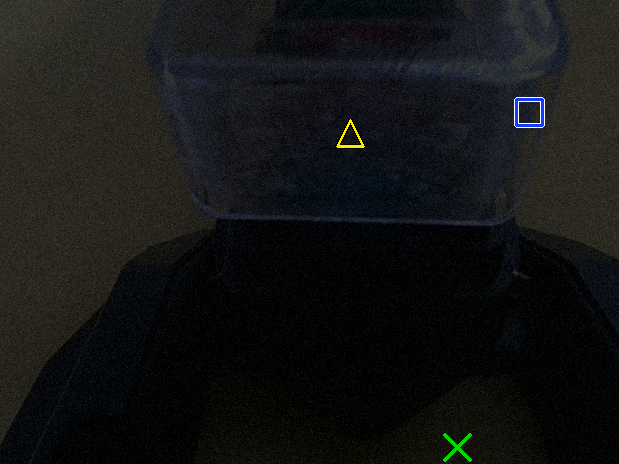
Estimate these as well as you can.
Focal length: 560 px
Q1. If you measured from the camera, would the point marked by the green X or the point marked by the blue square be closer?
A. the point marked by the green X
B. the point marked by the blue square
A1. B. the point marked by the blue square

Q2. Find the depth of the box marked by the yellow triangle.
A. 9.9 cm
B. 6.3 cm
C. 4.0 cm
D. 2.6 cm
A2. B. 6.3 cm

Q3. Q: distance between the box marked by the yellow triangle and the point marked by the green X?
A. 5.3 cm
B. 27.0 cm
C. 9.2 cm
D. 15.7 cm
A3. A. 5.3 cm

